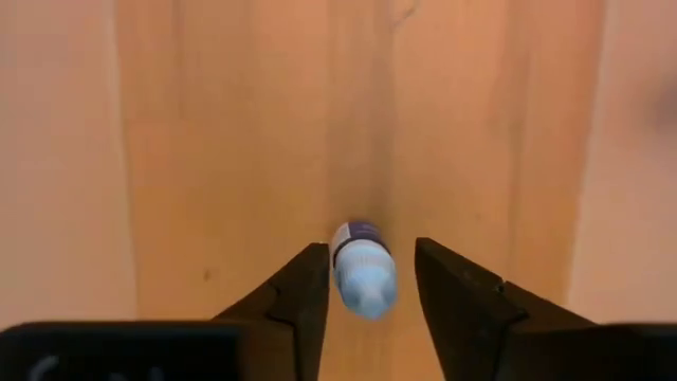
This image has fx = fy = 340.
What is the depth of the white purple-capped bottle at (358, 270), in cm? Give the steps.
Real size ≈ 1.7 cm
Opposite edges: (335, 274), (394, 265)
Size in pixels = √((394 - 335)² + (274 - 265)²) = 60 px
Depth = focal length · real size / size in pixels = 340 · 1.7 / 60 = 9.6 cm
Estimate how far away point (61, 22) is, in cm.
10.6
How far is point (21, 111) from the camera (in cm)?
10.9
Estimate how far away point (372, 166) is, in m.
0.116
